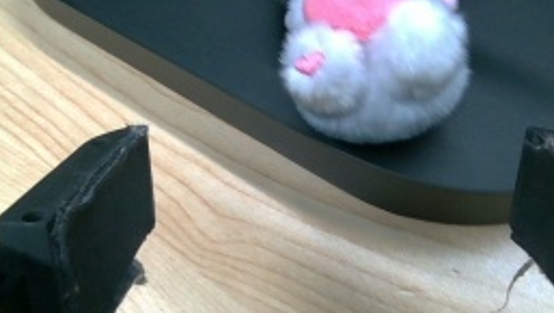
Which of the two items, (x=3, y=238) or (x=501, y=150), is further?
(x=501, y=150)

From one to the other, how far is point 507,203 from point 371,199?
40 mm

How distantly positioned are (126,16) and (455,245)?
16.0 centimetres

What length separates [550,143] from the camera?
3.33 inches

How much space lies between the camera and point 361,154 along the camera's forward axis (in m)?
0.158

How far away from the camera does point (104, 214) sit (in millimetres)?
78

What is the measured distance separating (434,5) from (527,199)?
0.186ft

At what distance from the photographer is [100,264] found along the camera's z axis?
7.7 cm

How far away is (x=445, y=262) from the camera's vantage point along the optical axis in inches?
5.62

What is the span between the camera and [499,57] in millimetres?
169

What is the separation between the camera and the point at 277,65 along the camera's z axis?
18.0 centimetres

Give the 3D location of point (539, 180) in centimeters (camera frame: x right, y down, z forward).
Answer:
(4.9, 0.4, 8.5)

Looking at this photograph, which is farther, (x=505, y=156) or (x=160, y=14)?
(x=160, y=14)

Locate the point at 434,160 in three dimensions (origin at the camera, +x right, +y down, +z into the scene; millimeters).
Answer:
(53, 1, 155)

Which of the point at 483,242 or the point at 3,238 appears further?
the point at 483,242

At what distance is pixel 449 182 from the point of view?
15.2 cm

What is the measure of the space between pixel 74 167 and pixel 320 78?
0.068 metres

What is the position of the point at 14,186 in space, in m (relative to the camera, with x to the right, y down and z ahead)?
(-0.096, 0.011, 0.174)

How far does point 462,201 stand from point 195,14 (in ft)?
0.431

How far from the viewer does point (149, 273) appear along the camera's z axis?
0.153m

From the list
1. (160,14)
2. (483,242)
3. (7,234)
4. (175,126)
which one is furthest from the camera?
(160,14)

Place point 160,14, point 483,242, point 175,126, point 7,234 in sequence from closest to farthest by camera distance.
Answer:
point 7,234
point 483,242
point 175,126
point 160,14
